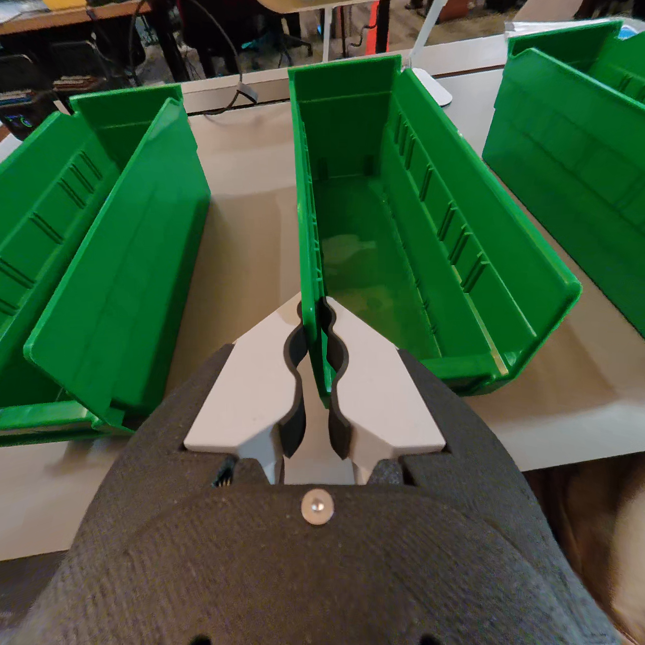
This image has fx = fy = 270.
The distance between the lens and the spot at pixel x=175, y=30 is 1.694 metres.
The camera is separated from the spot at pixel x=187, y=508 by 0.050 metres.
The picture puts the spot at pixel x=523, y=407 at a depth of 0.175 metres.
